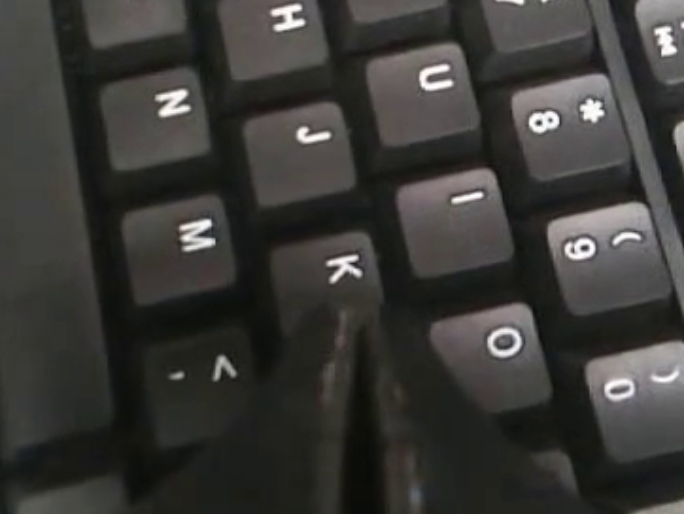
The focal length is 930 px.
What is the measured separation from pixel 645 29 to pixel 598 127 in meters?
0.02

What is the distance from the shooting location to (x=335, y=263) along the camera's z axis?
0.428 feet

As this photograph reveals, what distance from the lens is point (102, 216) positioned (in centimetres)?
13.5

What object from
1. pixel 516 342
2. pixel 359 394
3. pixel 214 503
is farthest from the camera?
pixel 516 342

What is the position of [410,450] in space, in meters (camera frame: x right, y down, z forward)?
(0.006, 0.016, 0.082)

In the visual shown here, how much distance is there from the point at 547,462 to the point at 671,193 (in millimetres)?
41

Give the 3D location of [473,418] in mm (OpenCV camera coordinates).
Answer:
(12, 15, 89)

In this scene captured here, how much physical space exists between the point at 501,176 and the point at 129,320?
5.6 cm

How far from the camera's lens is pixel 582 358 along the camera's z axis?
0.13m

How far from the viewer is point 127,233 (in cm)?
13.2

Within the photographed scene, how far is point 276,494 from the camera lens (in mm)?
74

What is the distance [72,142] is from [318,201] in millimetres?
37

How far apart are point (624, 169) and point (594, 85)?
0.01 metres

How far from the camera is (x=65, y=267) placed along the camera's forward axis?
13.3 cm

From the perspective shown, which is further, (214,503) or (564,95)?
(564,95)

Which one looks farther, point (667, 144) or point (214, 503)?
point (667, 144)

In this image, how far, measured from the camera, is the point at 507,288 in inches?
5.16

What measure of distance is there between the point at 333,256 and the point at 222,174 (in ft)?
0.07

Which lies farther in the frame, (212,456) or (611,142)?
(611,142)

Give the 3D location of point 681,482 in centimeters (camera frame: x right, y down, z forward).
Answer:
(4.5, 3.0, 12.7)

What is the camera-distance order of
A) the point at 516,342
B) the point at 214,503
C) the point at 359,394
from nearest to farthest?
1. the point at 214,503
2. the point at 359,394
3. the point at 516,342

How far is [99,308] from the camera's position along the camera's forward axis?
5.19 inches

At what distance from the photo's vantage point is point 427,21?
0.442ft
